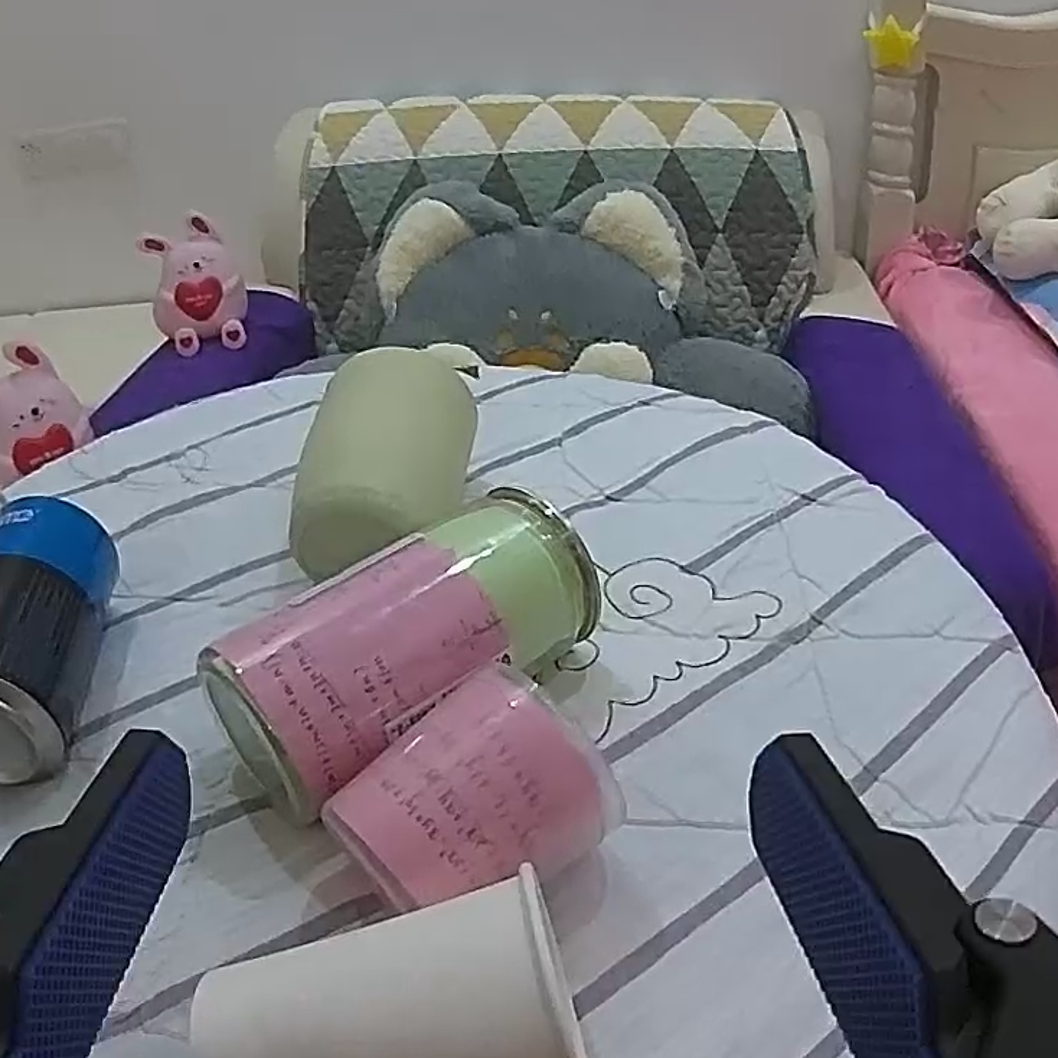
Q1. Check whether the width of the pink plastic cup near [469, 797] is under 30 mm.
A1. no

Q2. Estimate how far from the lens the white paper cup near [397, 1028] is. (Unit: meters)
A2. about 0.169 m

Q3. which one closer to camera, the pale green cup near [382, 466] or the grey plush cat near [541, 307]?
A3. the pale green cup

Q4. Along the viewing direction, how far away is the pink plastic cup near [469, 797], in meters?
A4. about 0.232 m

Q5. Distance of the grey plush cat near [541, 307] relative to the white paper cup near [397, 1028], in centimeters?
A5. about 87.3 cm

